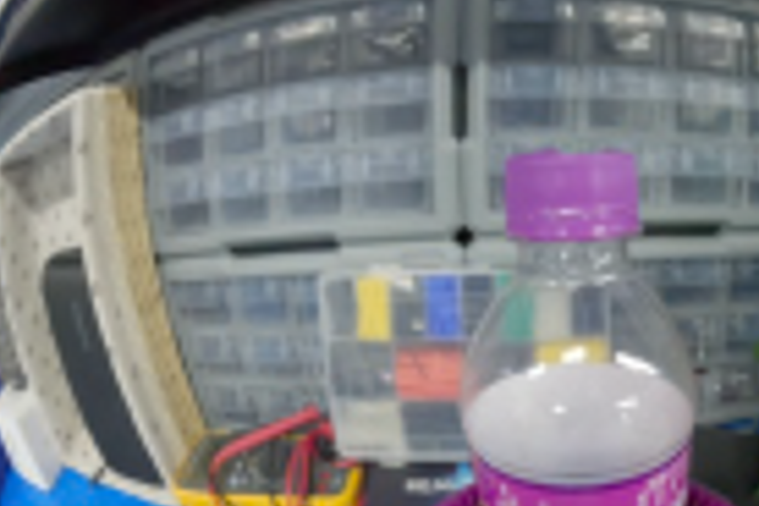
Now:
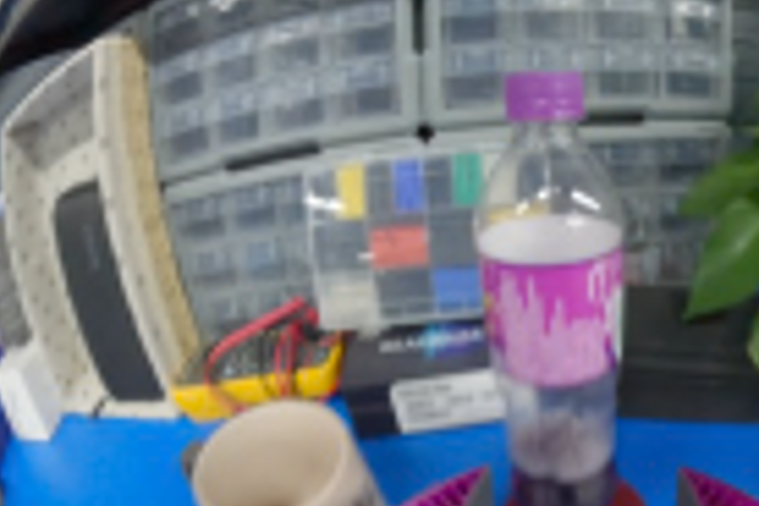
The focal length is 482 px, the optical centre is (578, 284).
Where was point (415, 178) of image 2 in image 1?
[451, 300]
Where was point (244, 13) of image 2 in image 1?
[250, 69]
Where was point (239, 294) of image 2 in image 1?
[248, 386]
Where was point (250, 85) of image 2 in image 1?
[256, 158]
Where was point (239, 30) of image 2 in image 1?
[244, 89]
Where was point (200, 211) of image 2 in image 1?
[202, 295]
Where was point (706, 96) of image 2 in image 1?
out of view
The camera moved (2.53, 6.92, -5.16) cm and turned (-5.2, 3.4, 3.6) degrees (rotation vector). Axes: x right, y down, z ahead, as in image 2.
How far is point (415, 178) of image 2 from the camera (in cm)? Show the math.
In image 1: (451, 300)
Lens distortion: too large to triangulate
Depth by eye ~ 34.5 cm
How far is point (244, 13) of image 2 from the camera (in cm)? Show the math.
In image 1: (250, 69)
Lens distortion: too large to triangulate
Depth by eye ~ 27.9 cm
